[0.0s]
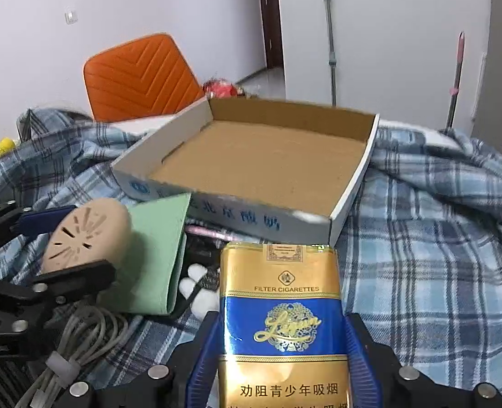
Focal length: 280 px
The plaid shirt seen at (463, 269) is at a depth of 0.159 m.
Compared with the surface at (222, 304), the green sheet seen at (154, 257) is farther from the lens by 0.078 m.
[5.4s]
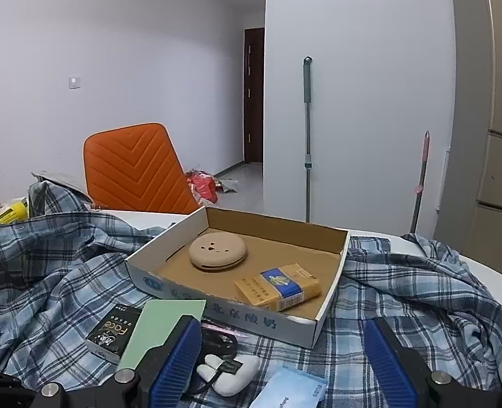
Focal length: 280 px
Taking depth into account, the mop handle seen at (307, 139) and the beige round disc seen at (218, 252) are 1.114 m apart.
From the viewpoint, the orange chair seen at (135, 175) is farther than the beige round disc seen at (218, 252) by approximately 0.593 m.
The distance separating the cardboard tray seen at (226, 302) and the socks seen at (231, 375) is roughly 0.083 m.
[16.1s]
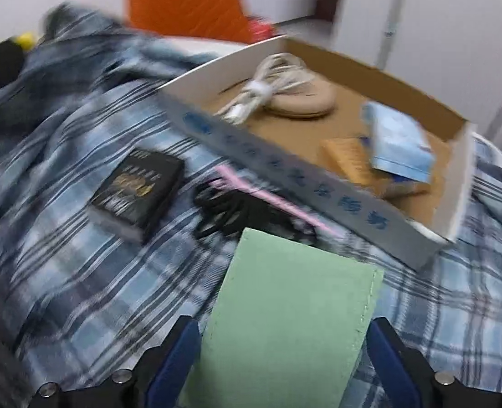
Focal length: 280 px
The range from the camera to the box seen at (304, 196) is 0.188 m.
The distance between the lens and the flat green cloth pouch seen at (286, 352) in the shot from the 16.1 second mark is 0.099 m.
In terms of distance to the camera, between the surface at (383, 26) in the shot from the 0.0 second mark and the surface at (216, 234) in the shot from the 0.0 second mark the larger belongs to the surface at (383, 26) in the shot from the 0.0 second mark.
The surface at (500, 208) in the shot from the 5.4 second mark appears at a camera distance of 0.678 m.
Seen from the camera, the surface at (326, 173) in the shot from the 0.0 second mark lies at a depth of 0.273 m.
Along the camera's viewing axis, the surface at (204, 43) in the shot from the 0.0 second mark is 2.566 m out.
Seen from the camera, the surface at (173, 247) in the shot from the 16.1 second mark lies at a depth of 0.165 m.
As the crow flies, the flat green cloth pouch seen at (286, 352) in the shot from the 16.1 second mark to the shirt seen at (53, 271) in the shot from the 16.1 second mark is 0.155 m.
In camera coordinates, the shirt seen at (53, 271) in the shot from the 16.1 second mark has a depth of 0.148 m.
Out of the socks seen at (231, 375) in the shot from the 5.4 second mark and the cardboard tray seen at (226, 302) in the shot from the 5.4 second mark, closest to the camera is the socks.
